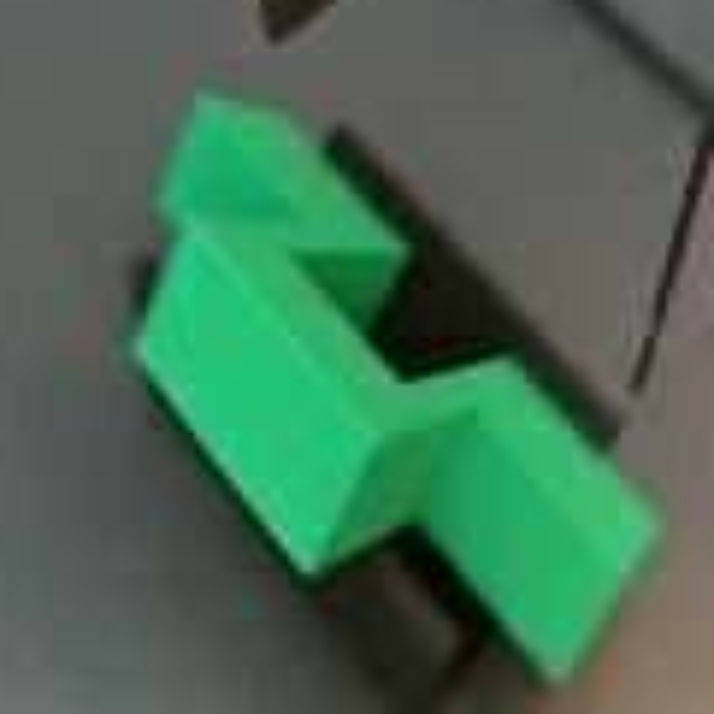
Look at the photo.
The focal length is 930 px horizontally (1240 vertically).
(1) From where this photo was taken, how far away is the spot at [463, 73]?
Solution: 37.9 cm
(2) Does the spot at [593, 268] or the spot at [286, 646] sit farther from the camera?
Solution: The spot at [593, 268]
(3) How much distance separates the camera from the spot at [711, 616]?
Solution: 28.6 cm
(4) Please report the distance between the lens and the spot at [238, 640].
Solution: 27.1 cm
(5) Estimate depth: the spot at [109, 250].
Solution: 32.5 cm
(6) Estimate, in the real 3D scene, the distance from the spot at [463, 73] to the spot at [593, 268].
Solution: 8.6 cm
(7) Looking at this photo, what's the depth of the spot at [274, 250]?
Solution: 23.0 cm
